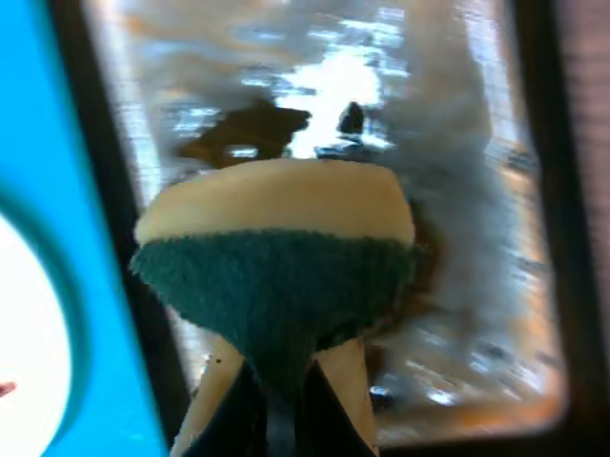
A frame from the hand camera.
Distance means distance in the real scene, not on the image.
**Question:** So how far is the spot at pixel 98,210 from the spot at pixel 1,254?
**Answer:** The Euclidean distance from the spot at pixel 98,210 to the spot at pixel 1,254 measures 6.7 cm.

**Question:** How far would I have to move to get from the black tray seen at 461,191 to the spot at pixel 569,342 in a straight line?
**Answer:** Straight-line distance, the black tray seen at 461,191 to the spot at pixel 569,342: 8.6 cm.

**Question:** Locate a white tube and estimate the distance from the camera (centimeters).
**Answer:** I can't see the white tube here.

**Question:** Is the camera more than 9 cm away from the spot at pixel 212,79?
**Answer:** yes

